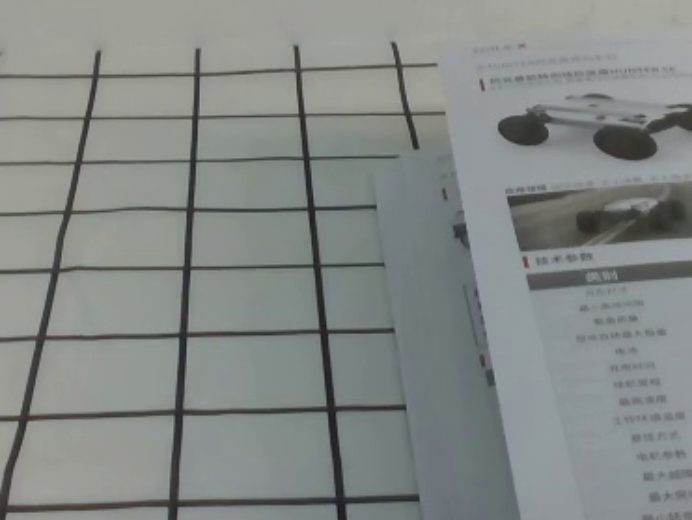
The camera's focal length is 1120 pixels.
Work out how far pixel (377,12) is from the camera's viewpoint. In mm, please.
Roughly 578 millimeters.

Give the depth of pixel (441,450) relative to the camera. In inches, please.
That's 13.9 inches.

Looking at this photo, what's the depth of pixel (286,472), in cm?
The camera is 34.5 centimeters from pixel (286,472).

